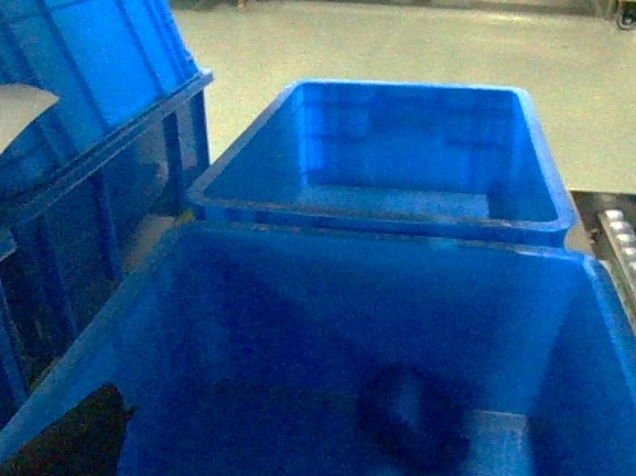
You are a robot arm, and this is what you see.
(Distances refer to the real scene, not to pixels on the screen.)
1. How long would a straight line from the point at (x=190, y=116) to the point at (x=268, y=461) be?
51.7 cm.
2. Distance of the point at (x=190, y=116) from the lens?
83.3 cm.
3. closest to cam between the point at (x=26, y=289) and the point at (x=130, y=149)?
The point at (x=26, y=289).
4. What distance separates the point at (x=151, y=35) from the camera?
75.8 cm.
